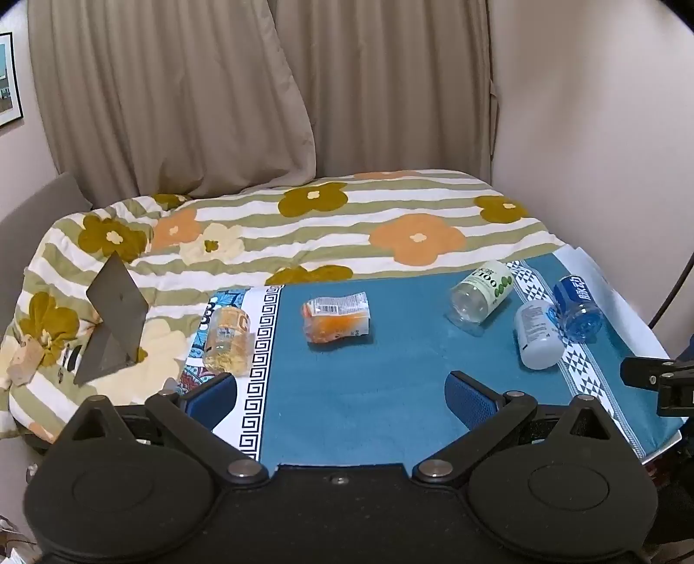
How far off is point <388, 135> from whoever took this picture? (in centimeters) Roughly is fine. 137
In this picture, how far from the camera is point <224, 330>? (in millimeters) 393
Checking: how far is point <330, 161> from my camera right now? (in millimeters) 1429
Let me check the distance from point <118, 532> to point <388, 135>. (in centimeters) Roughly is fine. 159
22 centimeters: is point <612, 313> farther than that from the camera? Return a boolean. true
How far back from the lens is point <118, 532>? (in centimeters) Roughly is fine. 3
